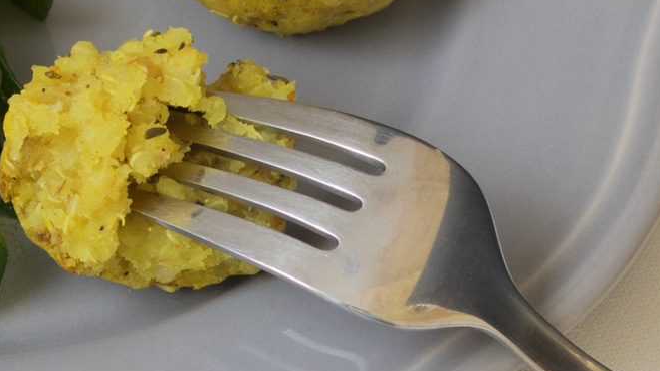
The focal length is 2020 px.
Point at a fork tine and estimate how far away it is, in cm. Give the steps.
Position in the image: (243, 240)
Edge pixels: (134, 197), (354, 269)
Size in pixels = sqrt((354 - 134)**2 + (269 - 197)**2) = 231 px
True size ~ 3.8 cm
Distance from the camera = focal length * true size / size in pixels = 2020 * 3.8 / 231 = 33.2 cm
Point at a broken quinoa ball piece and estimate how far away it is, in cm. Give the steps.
Position in the image: (119, 155)
Edge pixels: (51, 254), (199, 52)
Size in pixels = sqrt((199 - 51)**2 + (254 - 52)**2) = 250 px
True size ~ 4.1 cm
Distance from the camera = focal length * true size / size in pixels = 2020 * 4.1 / 250 = 33.1 cm
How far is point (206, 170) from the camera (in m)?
0.335
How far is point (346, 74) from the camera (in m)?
0.369
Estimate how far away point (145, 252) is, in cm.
33.5
